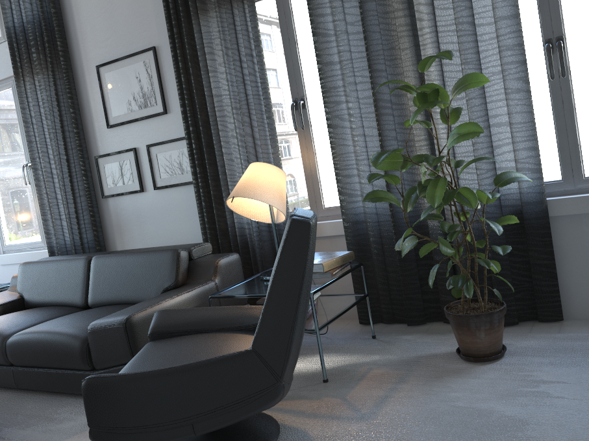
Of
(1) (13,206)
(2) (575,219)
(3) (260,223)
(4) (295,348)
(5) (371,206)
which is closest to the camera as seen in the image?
(4) (295,348)

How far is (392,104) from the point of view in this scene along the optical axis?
3054 millimetres

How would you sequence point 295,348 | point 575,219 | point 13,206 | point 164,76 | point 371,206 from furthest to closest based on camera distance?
point 13,206 → point 164,76 → point 371,206 → point 575,219 → point 295,348

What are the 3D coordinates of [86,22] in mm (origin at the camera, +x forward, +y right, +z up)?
(4162, -1530, 1460)

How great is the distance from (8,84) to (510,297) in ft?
13.9

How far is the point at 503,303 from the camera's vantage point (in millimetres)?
2554

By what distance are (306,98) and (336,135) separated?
378mm

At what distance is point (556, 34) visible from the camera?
8.92 ft

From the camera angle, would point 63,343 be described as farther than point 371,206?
No

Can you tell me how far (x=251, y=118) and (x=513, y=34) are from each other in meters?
1.54

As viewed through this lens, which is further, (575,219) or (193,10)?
(193,10)

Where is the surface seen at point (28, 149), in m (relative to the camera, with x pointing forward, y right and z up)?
(4.53, -2.11, 0.57)

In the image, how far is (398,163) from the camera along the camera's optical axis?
242cm

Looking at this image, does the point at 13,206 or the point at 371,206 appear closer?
the point at 371,206

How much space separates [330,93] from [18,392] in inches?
92.5

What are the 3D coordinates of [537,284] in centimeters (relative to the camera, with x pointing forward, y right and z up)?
(286, 119, -31)

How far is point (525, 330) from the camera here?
2831mm

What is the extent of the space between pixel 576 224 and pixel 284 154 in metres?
1.70

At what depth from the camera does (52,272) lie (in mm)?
3719

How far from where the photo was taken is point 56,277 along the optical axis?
3689 millimetres

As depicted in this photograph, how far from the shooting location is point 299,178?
3576mm

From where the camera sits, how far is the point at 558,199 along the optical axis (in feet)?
9.14

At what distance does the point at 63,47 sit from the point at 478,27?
3.01 metres
